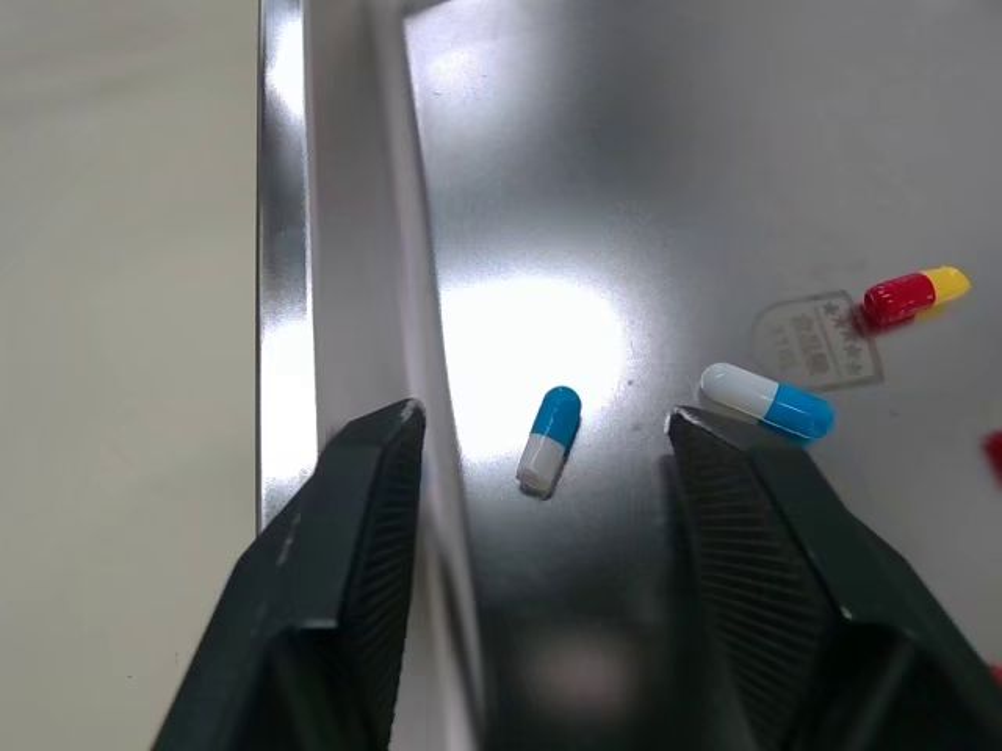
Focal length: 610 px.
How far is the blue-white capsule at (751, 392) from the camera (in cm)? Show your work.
Physical size ≈ 2.3 cm
Edges: (703, 373), (832, 426)
Size in pixels = √((832 − 703)² + (426 − 373)²) = 139 px
Depth = focal length × physical size / size in pixels = 610 × 2.3 / 139 = 10.1 cm
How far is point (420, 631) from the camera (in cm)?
9.9
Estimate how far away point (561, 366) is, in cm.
11.9
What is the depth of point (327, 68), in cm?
13.0
